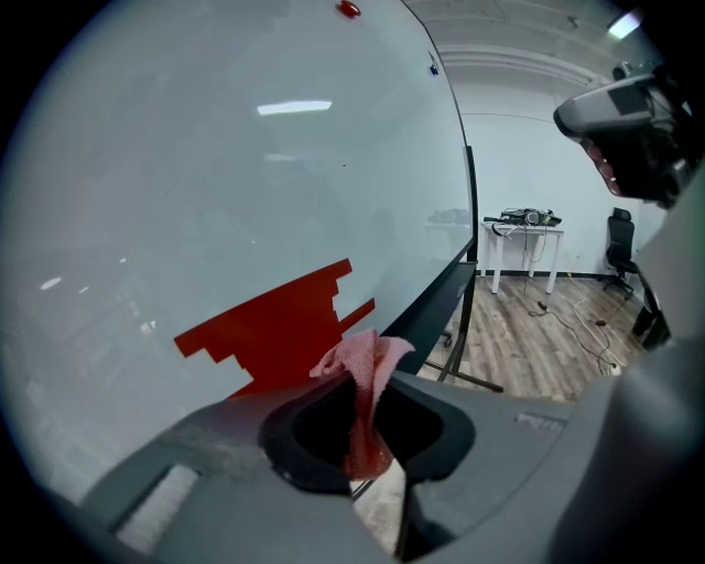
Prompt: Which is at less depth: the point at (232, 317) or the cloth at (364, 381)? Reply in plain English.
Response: That would be the point at (232, 317).

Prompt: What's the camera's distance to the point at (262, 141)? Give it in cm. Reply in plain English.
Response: Around 6.3 centimeters.

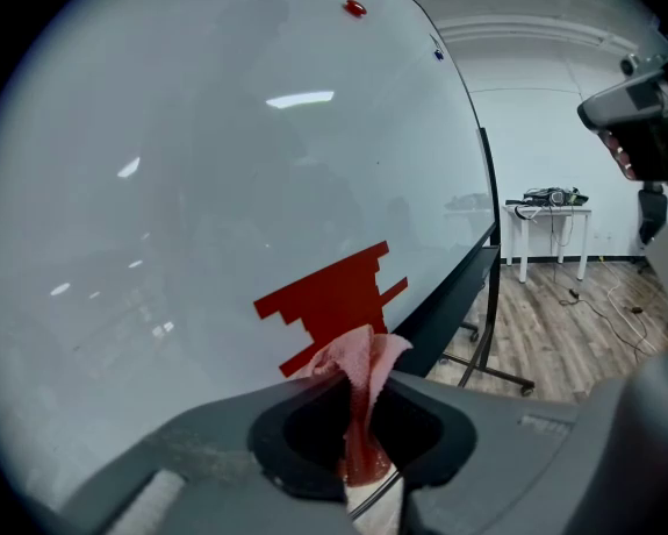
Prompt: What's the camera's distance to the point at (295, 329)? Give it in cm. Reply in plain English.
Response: Around 10.1 centimeters.

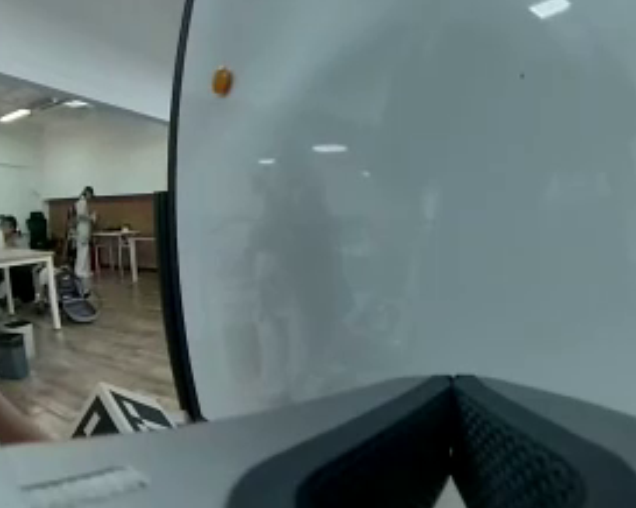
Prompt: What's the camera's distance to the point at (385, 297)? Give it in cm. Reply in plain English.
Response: Around 27.9 centimeters.

